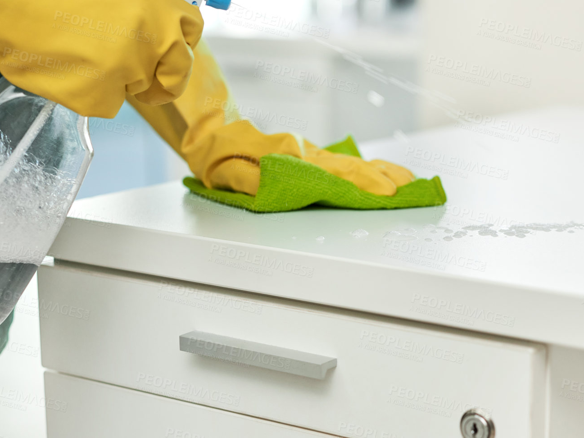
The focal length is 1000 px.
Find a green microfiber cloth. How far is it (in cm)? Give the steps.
Pixel: (316, 186)
Edge pixels: (183, 184), (444, 192)
Span in the image = sqrt((444 - 183)^2 + (192 - 184)^2) = 261 px
True span: about 21.8 cm
Depth = focal length * true span / span in the image = 1000 * 21.8 / 261 = 83.5 cm
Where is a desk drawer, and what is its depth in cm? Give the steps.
Pixel: (145, 414)
Edge pixels: (45, 394), (330, 436)
Span in the image = sqrt((330 - 45)^2 + (436 - 394)^2) = 288 px
True span: about 22.6 cm
Depth = focal length * true span / span in the image = 1000 * 22.6 / 288 = 78.5 cm
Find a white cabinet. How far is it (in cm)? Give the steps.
Pixel: (269, 380)
Edge pixels: (43, 317), (544, 400)
Span in the image = sqrt((544 - 43)^2 + (400 - 317)^2) = 508 px
True span: about 36.5 cm
Depth = focal length * true span / span in the image = 1000 * 36.5 / 508 = 71.9 cm
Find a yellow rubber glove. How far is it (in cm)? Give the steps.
Pixel: (241, 141)
Edge pixels: (128, 99), (394, 189)
Span in the image = sqrt((394 - 128)^2 + (189 - 99)^2) = 281 px
True span: about 25.1 cm
Depth = focal length * true span / span in the image = 1000 * 25.1 / 281 = 89.3 cm
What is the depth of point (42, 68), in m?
0.67
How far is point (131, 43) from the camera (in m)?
0.65
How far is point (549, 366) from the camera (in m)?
0.67
